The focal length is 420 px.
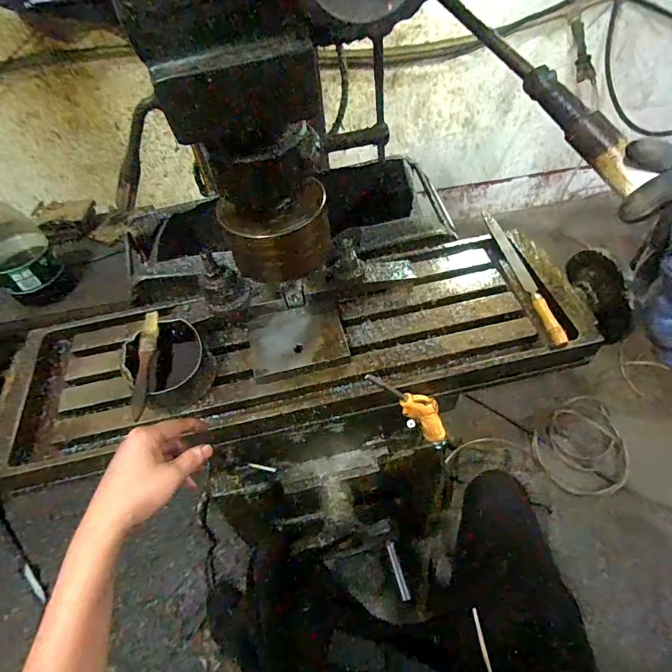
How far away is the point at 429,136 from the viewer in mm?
1678

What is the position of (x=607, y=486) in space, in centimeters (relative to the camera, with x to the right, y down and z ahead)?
(82.9, 46.1, 129.6)

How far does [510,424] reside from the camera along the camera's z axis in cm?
137.7

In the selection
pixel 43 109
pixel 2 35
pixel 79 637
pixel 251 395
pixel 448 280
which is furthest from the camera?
pixel 43 109

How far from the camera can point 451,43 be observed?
138.8cm

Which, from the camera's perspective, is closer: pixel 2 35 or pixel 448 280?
pixel 448 280

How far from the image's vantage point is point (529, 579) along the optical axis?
0.586 metres

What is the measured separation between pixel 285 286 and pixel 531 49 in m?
1.550

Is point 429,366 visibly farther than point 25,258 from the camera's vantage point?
No

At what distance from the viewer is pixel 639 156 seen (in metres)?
0.260

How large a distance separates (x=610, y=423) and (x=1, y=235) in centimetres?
192.9

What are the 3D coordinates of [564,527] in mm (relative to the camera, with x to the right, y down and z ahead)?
(649, 544, 1205)

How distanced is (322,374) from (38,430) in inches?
15.55

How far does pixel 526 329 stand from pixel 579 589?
38.29 inches

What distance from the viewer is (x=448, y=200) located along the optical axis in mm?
1938

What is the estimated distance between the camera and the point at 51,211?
58.22 inches

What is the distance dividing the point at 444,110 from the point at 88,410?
5.245ft

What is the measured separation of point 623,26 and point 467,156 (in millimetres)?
648

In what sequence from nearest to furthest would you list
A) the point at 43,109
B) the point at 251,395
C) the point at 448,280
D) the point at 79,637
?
the point at 79,637 < the point at 251,395 < the point at 448,280 < the point at 43,109

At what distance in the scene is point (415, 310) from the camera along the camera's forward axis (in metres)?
0.611

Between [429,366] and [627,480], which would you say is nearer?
[429,366]

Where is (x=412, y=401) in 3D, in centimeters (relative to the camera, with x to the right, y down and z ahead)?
(9.7, 8.3, 53.5)

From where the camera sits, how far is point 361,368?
555 mm
